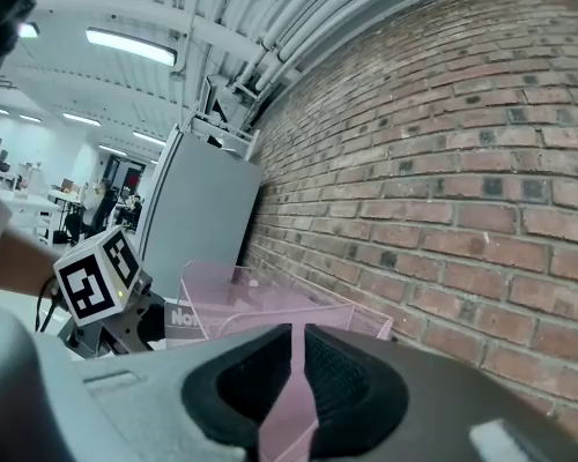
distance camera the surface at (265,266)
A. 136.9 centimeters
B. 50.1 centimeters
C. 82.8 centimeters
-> C
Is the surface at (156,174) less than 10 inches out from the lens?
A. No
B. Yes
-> A
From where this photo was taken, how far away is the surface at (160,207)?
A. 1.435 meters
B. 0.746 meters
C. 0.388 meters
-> B
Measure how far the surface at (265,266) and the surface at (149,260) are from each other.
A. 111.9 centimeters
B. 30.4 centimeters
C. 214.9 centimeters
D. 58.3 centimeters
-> D
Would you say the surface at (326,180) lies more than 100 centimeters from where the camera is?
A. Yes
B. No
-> B
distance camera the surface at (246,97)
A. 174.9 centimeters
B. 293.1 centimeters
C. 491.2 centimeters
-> A
